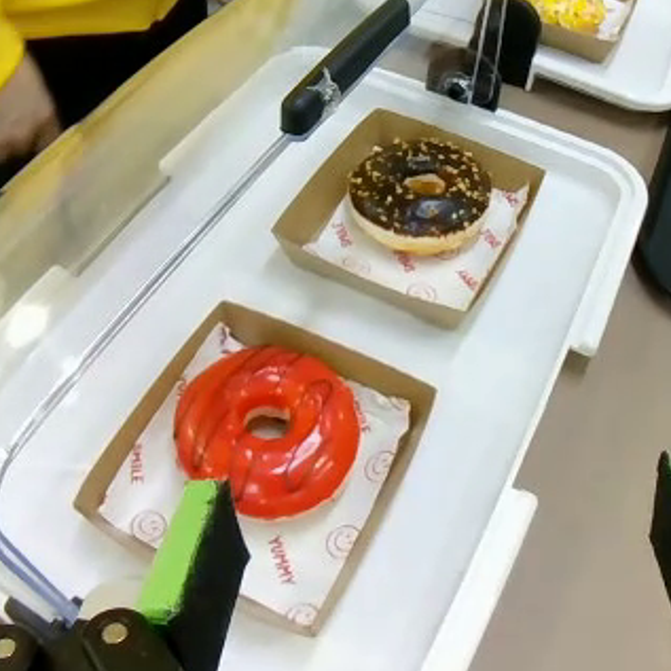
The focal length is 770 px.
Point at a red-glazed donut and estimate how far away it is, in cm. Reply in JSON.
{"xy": [282, 477], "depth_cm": 34.4}
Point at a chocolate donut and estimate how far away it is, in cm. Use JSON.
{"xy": [418, 191], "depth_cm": 49.7}
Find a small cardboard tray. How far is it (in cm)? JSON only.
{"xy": [318, 200], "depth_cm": 48.7}
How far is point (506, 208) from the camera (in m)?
0.52
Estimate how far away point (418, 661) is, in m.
0.32
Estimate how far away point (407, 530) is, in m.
0.37
